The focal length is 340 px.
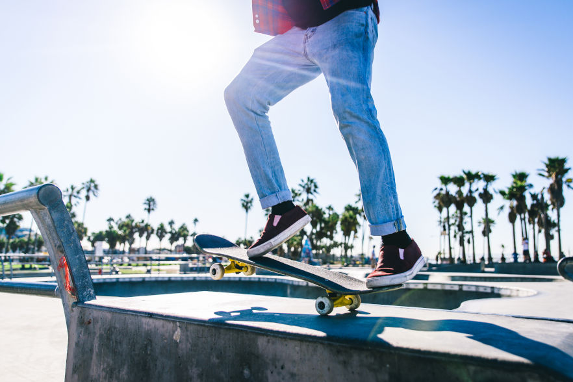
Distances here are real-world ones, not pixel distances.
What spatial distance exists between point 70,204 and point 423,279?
6461 centimetres

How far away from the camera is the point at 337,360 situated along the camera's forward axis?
917mm

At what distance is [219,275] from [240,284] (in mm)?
7011

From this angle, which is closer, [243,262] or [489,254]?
[243,262]

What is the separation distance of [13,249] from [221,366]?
85828 millimetres

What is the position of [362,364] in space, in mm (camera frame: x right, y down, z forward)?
(194, 445, 876)

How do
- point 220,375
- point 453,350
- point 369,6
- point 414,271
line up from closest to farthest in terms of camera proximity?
point 453,350
point 220,375
point 414,271
point 369,6

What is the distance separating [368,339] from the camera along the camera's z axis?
2.92 feet

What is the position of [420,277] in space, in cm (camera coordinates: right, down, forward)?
(532, 343, 1353)

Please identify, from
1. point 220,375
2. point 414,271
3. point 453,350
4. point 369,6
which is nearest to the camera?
point 453,350

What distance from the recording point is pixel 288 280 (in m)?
8.27

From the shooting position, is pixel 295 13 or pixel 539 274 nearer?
pixel 295 13

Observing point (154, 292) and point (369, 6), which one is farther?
point (154, 292)

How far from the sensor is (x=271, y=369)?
1.04 metres

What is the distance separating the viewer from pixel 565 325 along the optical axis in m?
1.21

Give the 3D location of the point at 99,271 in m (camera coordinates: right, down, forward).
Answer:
(-7.26, 3.14, 13.31)

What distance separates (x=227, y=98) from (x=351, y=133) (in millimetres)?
804

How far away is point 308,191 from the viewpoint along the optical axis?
2402 inches

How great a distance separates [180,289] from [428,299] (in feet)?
19.2

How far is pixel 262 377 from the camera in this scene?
1.05 metres

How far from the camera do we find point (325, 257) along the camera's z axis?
5794cm

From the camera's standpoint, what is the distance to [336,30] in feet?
5.72

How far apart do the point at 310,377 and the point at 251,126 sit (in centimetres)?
137
